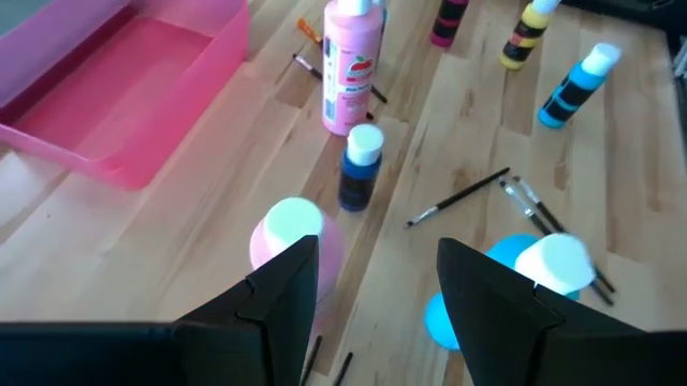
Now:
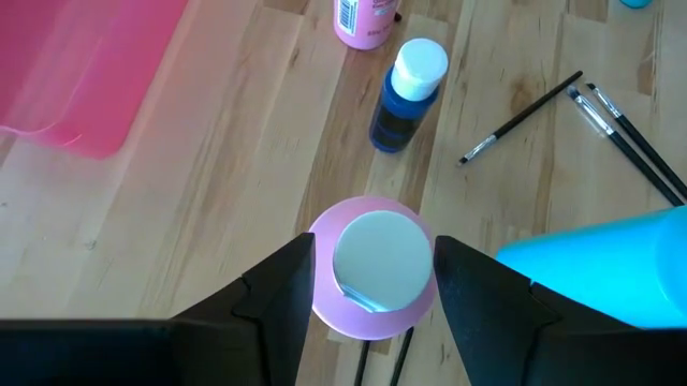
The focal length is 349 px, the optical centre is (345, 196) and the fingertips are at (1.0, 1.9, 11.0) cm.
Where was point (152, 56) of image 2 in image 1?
[185, 124]
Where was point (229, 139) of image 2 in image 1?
[228, 190]
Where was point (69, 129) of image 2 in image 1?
[116, 162]
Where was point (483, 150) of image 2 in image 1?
[427, 217]
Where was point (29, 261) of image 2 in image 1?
[52, 261]
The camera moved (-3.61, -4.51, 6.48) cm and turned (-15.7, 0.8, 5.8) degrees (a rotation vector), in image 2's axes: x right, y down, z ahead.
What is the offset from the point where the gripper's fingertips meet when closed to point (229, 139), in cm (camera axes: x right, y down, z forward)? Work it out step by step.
In image 1: (228, 190)
Lens distortion: small
Without the rotation = (228, 190) rotated by (15.7, -0.8, -5.8) degrees = (213, 104)
Parallax in y = 104 − 139 = -35 px
Pixels from centre = 104 − 196 = -92 px
Depth = (focal length × move down − pixels from centre × move ahead) ÷ parallax = (349 × (-4.51) − (-92) × 6.48) ÷ (-35) = (-1573.99 − (-596.16)) ÷ (-35) = -977.83 ÷ (-35) = 27.9 cm
Right of the camera = (x − centre x) × depth ÷ focal length = (229 − 345) × 27.9 ÷ 349 = -9.3 cm
Down from the camera = (y − centre y) × depth ÷ focal length = (139 − 196) × 27.9 ÷ 349 = -4.6 cm
From the fingertips = (right, down, depth) − fingertips = (-9.3, -4.6, 27.9) − (1.0, 1.9, 11.0) = (-10.3, -6.5, 16.9) cm
If I closed now, would that point be between the fingertips? no
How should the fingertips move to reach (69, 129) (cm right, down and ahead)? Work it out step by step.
In image 1: (116, 162)
Lens distortion: small
Without the rotation = (116, 162) rotated by (15.7, -0.8, -5.8) degrees = (88, 86)
Parallax in y = 86 − 129 = -43 px
Pixels from centre = 86 − 196 = -110 px
Depth = (focal length × move down − pixels from centre × move ahead) ÷ parallax = (349 × (-4.51) − (-110) × 6.48) ÷ (-43) = (-1573.99 − (-712.8)) ÷ (-43) = -861.19 ÷ (-43) = 20.0 cm
Right of the camera ≈ -16.1 cm
Down from the camera ≈ -3.9 cm
From the fingertips = (right, down, depth) − fingertips = (-16.1, -3.9, 20.0) − (1.0, 1.9, 11.0) = (-17.1, -5.8, 9.0) cm
If I closed now, would that point be between the fingertips? no
